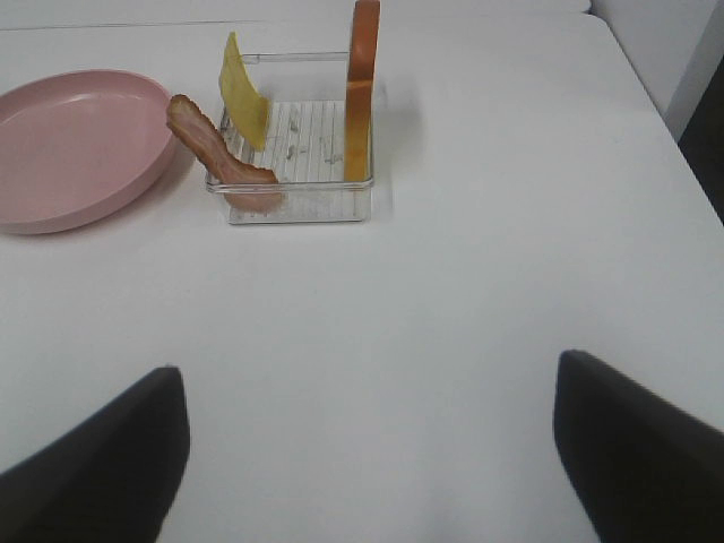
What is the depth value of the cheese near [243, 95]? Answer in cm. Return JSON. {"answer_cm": 52.7}
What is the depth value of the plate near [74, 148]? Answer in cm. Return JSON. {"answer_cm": 53.8}
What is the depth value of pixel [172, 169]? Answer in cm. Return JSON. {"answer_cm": 52.6}
